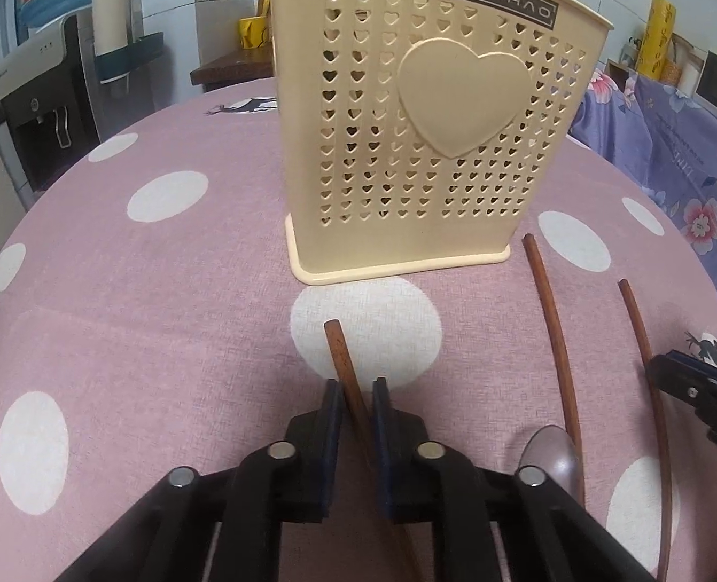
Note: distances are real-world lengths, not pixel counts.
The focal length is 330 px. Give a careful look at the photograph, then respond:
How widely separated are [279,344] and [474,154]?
0.119m

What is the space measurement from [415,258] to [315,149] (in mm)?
84

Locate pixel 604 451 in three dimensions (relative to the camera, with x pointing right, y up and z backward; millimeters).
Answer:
(121, -77, -111)

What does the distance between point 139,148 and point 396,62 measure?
324mm

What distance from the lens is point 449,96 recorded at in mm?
99

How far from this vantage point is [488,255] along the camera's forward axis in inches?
7.19

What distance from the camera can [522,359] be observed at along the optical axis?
0.473 ft

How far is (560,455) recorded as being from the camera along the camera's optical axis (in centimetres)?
9.9

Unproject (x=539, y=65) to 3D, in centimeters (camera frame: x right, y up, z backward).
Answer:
(7.0, 8.9, -9.0)

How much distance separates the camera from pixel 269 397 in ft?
0.410

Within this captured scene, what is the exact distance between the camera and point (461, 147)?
0.389ft

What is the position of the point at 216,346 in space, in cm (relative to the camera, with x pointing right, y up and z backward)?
(-6.5, -2.5, -13.8)

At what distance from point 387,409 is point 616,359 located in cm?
15.1

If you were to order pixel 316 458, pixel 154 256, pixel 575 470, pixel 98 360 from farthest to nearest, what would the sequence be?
pixel 154 256
pixel 98 360
pixel 575 470
pixel 316 458

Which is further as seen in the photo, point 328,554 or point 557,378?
point 557,378

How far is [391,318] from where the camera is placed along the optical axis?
155 mm

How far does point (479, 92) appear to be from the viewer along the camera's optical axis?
0.099m

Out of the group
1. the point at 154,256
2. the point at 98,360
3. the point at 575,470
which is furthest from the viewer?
the point at 154,256

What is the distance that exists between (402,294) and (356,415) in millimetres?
67

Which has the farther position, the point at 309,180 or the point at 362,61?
the point at 309,180

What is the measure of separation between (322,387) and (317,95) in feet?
0.360

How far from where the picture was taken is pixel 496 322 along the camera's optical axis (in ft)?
0.517

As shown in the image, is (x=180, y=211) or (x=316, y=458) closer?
(x=316, y=458)
